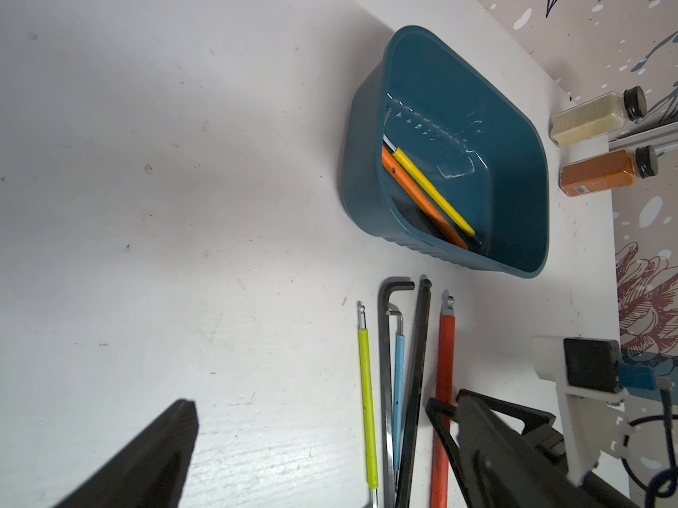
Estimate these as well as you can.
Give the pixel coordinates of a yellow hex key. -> (x=433, y=189)
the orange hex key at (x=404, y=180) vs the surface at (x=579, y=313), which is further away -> I think the surface at (x=579, y=313).
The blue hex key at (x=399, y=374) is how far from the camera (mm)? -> About 272 mm from the camera.
